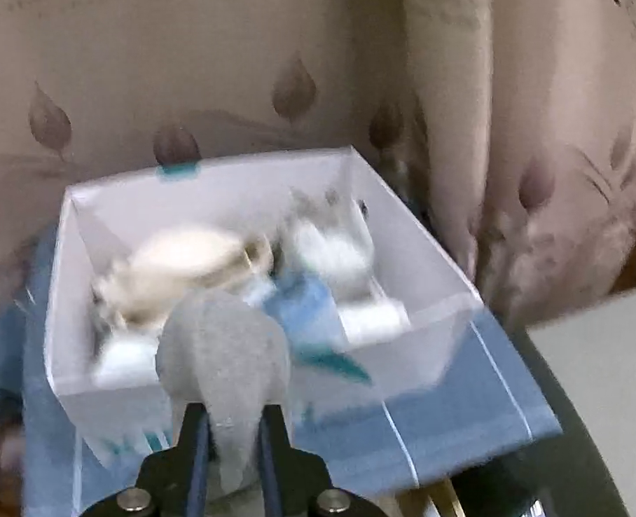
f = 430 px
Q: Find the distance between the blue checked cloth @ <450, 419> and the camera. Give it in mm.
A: 340 millimeters.
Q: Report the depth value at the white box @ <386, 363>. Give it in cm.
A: 30 centimeters.
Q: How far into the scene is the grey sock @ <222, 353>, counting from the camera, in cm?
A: 12 centimeters.
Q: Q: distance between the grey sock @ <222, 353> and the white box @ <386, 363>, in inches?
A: 8 inches.
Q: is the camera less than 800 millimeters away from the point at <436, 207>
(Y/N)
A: Y.
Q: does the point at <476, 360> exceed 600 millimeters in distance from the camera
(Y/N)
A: N.
